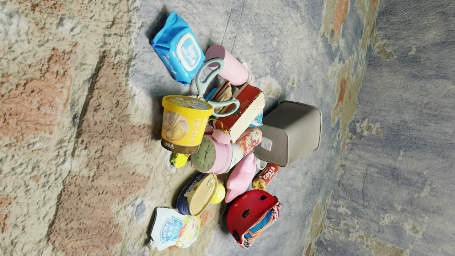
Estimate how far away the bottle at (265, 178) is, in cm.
134.7
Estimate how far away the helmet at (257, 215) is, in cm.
114.2
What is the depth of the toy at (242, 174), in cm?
113.0
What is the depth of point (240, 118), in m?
0.908
